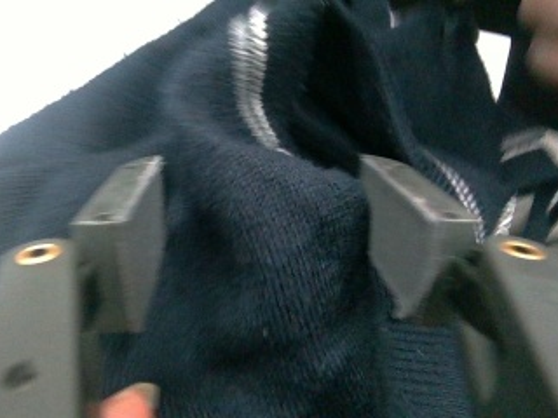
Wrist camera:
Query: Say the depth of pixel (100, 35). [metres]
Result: Around 0.338 metres.
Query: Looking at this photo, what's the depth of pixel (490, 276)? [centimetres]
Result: The depth is 7.4 centimetres.
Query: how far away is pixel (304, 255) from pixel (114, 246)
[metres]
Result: Somewhere around 0.050 metres.
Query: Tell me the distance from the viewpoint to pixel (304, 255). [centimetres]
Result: Looks like 10.5 centimetres.
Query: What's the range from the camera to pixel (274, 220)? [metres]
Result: 0.104 metres, roughly.
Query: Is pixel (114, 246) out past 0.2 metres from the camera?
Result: No.
